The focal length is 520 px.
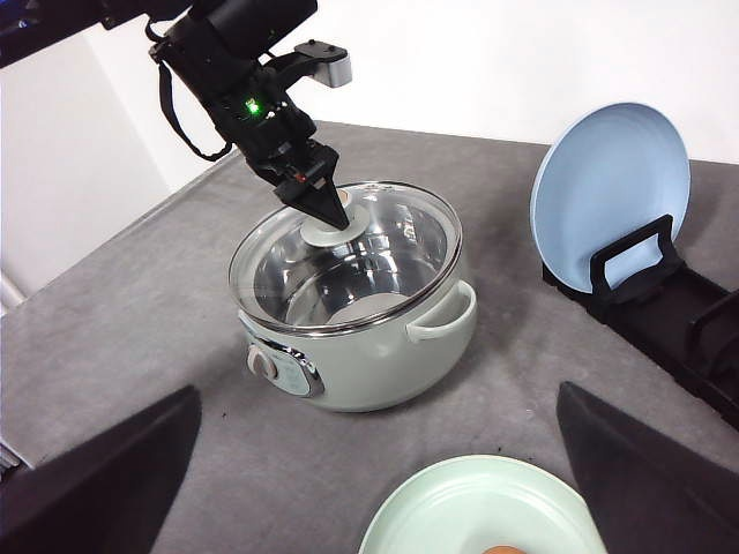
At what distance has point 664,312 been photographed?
545 millimetres

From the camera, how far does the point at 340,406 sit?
508mm

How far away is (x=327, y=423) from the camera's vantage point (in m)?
0.541

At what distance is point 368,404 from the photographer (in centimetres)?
50.2

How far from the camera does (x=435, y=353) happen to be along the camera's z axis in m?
0.489

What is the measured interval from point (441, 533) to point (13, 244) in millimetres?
1363

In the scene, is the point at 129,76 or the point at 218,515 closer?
the point at 218,515

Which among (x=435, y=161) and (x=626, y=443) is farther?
(x=435, y=161)

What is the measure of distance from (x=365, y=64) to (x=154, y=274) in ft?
1.723

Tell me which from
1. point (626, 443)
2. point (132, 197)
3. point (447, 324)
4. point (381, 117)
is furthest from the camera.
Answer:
point (132, 197)

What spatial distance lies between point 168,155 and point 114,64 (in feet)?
0.897

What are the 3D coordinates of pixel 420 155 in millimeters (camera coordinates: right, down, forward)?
(73, -211, 915)

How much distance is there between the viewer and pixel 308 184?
0.456 m

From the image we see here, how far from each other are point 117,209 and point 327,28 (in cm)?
92.5

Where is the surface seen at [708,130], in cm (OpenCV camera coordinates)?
(44.7, -19.6, 71.2)

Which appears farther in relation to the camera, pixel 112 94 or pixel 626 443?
pixel 112 94

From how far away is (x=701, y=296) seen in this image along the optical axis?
55.0 cm

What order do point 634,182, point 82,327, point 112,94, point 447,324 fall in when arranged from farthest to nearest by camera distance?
point 112,94, point 82,327, point 634,182, point 447,324

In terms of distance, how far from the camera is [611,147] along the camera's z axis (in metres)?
0.556

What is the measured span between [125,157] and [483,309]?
51.25 inches

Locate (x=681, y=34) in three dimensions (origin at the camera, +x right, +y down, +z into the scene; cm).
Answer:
(38.2, -30.5, 66.1)

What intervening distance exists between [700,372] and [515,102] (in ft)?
1.737

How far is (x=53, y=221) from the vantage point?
1.398 meters
